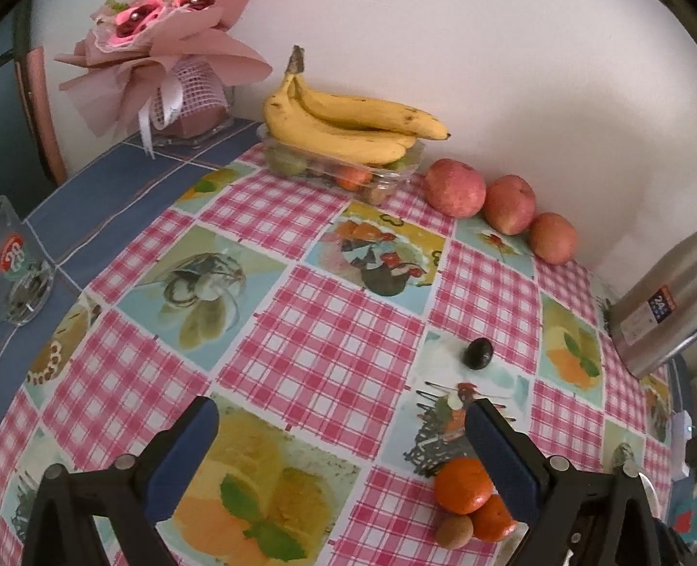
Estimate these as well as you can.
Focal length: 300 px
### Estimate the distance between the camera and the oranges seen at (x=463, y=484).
14.2 cm

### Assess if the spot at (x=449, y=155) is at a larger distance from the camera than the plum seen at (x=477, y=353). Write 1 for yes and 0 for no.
1

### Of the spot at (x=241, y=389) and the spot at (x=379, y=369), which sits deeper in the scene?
the spot at (x=379, y=369)

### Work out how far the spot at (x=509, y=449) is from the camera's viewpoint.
6.9 cm

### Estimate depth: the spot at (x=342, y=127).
32.8 cm

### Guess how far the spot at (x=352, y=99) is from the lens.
29.8 cm

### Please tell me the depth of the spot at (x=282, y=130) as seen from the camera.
28.9 cm

